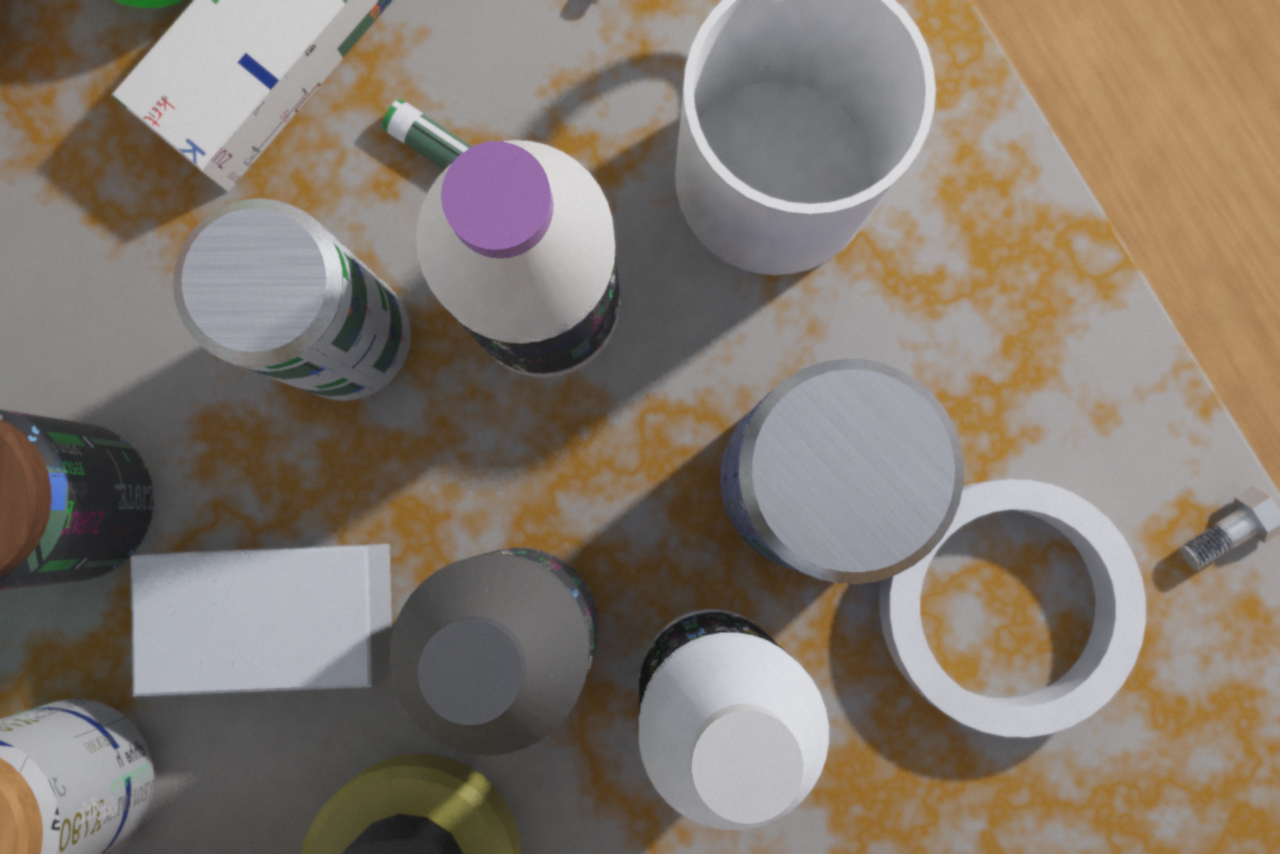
(1) Distance from the bottle at (523, 255) to the can at (289, 301)? I need it in mm. Use a full sentence.
Solution: The segment joining the can at (289, 301) and the bottle at (523, 255) has a length of 81 millimetres.
(2) Compared with the bottle at (523, 255), is the surface at (723, 475) farther from the camera? Answer yes or no.
Solution: yes
(3) Work out how far the surface at (287, 310) is from the camera's viewpoint. I need it in mm. Use a full sentence.
Solution: The z-distance from the camera to the surface at (287, 310) is 418 millimetres.
(4) Camera distance of the surface at (27, 281)? I need it in mm. Use a full sentence.
Solution: The distance from the camera to the surface at (27, 281) is 554 millimetres.
(5) So how far away from us is the can at (289, 301) in this picture? I need it in mm. Use a full sentence.
Solution: The range from the camera to the can at (289, 301) is 419 millimetres.
(6) Where along the depth axis is the surface at (837, 718), counting from the camera? I need it in mm. Use a full sentence.
Solution: The surface at (837, 718) sits 543 millimetres from the camera.
(7) Between the block at (261, 619) and the surface at (1269, 459), which is further from where the shot was taken? Use a full sentence.
Solution: Of the two, the surface at (1269, 459) and the block at (261, 619), the farther is the surface at (1269, 459).
(8) The surface at (235, 102) is it farther from camera than the surface at (777, 662)? Answer yes or no.
Solution: yes
